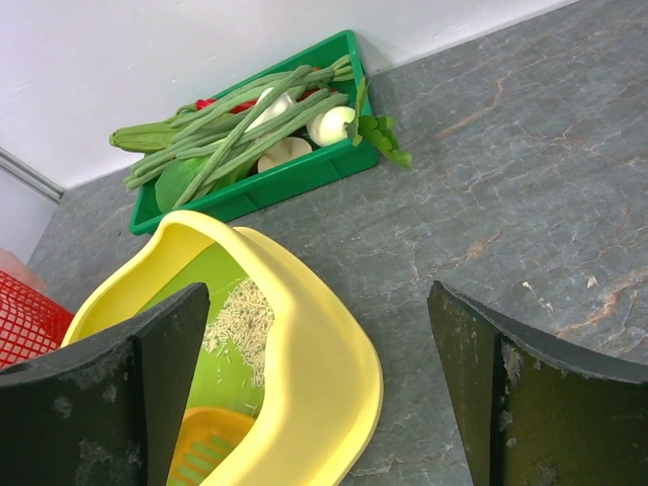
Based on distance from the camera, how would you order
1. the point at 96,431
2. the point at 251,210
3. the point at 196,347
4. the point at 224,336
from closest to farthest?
the point at 96,431, the point at 196,347, the point at 224,336, the point at 251,210

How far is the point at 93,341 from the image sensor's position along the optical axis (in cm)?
9.0

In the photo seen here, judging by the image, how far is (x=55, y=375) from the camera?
67 mm

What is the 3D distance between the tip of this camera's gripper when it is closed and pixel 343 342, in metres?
0.143

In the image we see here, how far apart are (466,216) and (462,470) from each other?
0.754ft

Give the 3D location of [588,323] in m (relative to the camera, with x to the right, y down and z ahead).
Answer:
(0.208, 0.062, 0.305)

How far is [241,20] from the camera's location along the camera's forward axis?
1.901ft

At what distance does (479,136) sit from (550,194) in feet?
0.369

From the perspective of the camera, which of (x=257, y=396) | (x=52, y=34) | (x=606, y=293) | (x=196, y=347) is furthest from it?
(x=52, y=34)

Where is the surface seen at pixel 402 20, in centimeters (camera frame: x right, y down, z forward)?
(11.5, -32.0, 56.4)

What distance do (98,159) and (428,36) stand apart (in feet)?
2.276

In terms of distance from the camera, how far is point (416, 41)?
23.06 inches

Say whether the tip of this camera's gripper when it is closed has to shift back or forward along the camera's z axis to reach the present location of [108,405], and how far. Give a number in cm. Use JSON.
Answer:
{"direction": "back", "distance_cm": 7.0}

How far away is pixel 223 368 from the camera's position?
43.1 centimetres

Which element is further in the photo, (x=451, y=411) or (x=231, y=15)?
(x=231, y=15)

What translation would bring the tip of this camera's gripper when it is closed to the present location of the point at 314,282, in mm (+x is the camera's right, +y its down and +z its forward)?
(-4, 13, 167)

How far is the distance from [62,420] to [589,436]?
3.41 inches

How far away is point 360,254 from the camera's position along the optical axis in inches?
17.12

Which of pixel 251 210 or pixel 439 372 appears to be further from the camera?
pixel 251 210

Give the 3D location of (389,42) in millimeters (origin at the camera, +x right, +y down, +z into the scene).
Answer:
(101, -303, 591)

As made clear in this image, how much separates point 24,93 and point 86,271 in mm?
352

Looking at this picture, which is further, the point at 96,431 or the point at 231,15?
the point at 231,15

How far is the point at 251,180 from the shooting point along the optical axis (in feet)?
1.596

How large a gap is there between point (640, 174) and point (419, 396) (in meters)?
0.276

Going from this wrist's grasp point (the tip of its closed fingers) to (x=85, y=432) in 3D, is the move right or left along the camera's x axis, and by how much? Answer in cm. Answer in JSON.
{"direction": "left", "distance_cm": 4.1}

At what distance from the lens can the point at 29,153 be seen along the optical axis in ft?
2.742

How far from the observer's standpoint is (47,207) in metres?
0.907
